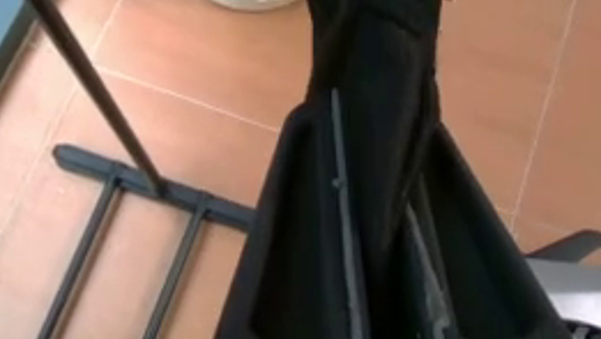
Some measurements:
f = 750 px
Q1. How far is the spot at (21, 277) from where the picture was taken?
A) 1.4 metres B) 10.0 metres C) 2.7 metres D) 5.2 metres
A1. A)

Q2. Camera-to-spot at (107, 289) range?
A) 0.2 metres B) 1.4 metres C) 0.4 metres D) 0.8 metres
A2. B)

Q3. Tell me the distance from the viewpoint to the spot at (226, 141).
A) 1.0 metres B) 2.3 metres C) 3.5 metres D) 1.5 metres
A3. D)

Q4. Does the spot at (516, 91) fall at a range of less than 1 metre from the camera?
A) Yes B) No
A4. B)

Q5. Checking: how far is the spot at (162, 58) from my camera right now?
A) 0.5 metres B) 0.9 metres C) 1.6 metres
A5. C)

